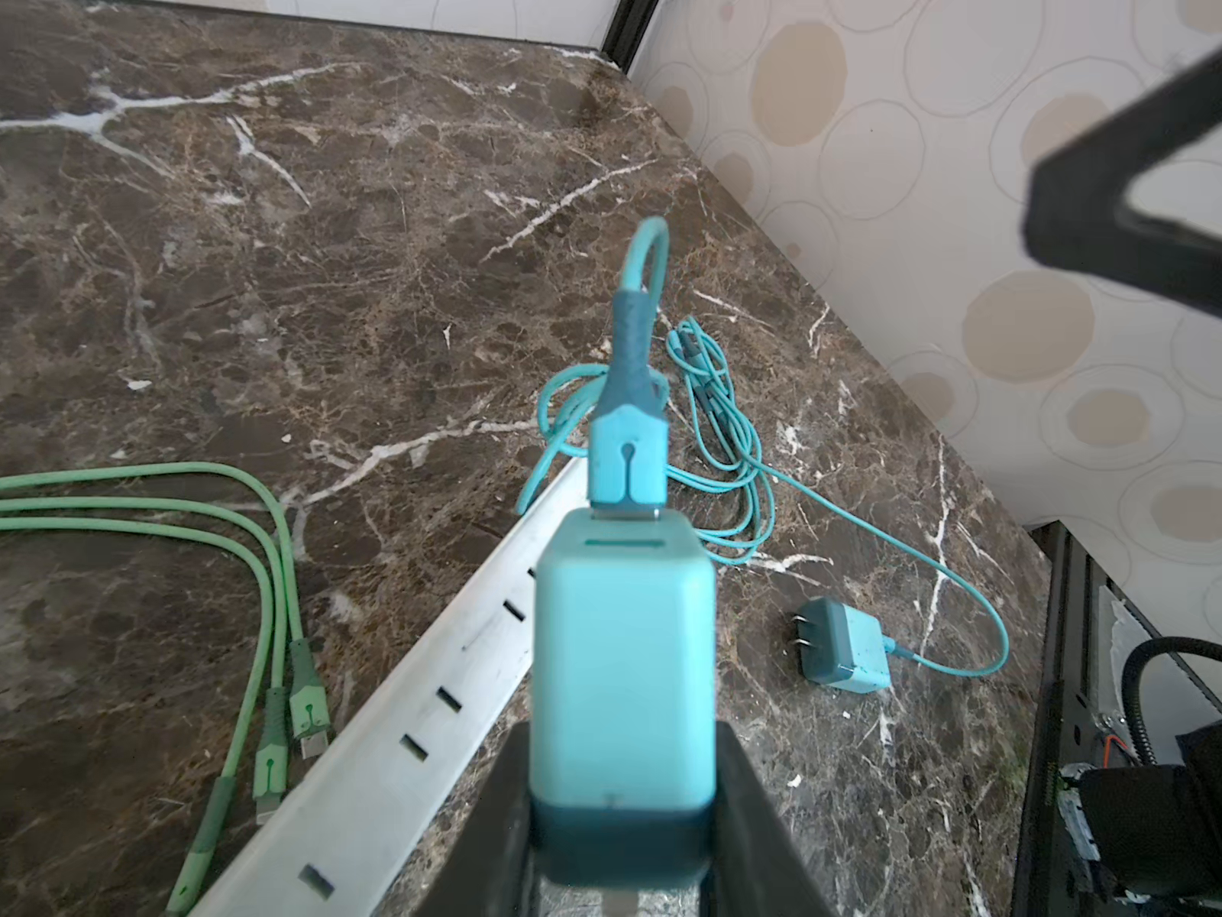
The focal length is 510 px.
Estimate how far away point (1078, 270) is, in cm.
9.1
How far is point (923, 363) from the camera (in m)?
0.583
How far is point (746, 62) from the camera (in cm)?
57.3
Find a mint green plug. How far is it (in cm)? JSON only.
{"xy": [306, 695], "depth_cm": 18.2}
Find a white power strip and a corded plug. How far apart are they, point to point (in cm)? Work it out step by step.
White power strip: at (321, 861), depth ≈ 11.2 cm
Corded plug: at (846, 651), depth ≈ 28.7 cm
Difference across the image ≈ 19.3 cm
Depth difference = 28.7 - 11.2 = 17.5 cm
Distance = √(difference across the image² + depth difference²) = √(19.3² + 17.5²) = 26.1 cm
